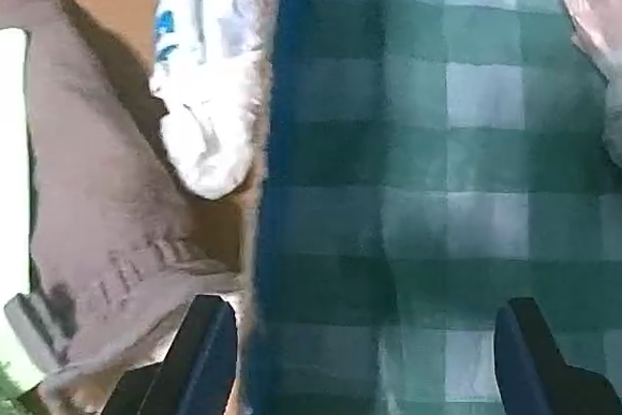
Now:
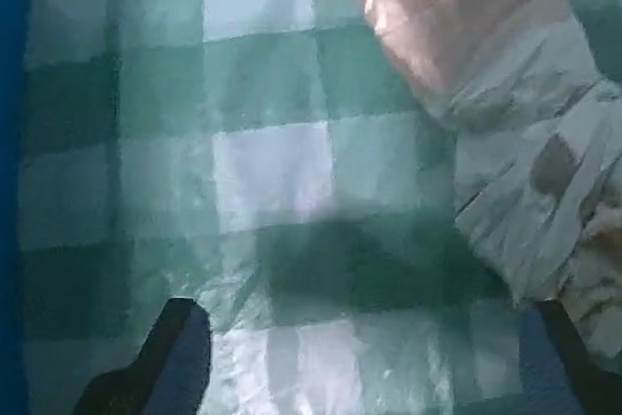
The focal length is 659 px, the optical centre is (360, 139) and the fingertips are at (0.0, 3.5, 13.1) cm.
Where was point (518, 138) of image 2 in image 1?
out of view
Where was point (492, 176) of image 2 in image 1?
out of view
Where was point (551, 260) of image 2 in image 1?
out of view
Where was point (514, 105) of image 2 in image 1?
out of view
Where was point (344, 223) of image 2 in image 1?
[527, 132]
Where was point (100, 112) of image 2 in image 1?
[366, 37]
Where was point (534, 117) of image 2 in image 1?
out of view
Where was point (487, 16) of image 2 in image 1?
out of view
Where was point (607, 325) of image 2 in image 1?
out of view
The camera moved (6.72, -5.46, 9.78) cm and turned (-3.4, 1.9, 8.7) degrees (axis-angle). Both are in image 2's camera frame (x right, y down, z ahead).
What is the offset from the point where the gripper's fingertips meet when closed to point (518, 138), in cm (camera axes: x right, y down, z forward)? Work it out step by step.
In image 1: out of view, so can't triangulate
Estimated depth ≈ 15.8 cm
Right of the camera = (x − centre x) × depth / focal length = (518 − 360) × 15.8 / 659 = 3.8 cm
Down from the camera = (y − centre y) × depth / focal length = (138 − 139) × 15.8 / 659 = 0.0 cm
From the fingertips = (right, down, depth) − fingertips = (3.8, 0.0, 15.8) − (0.0, 3.5, 13.1) = (3.8, -3.5, 2.7) cm
Between the fingers? no
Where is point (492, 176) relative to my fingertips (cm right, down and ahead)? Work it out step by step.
In image 1: out of view, so can't triangulate
Estimated depth ≈ 16.2 cm
Right of the camera = (x − centre x) × depth / focal length = (492 − 360) × 16.2 / 659 = 3.2 cm
Down from the camera = (y − centre y) × depth / focal length = (176 − 139) × 16.2 / 659 = 0.9 cm
From the fingertips = (right, down, depth) − fingertips = (3.2, 0.9, 16.2) − (0.0, 3.5, 13.1) = (3.2, -2.6, 3.1) cm
Between the fingers? no
